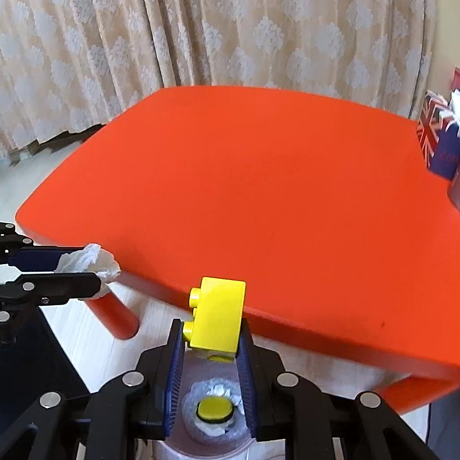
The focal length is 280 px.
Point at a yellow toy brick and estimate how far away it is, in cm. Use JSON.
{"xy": [216, 302], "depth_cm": 11.5}
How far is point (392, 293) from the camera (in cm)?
21.4
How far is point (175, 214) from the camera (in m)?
0.310
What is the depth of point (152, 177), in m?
0.363
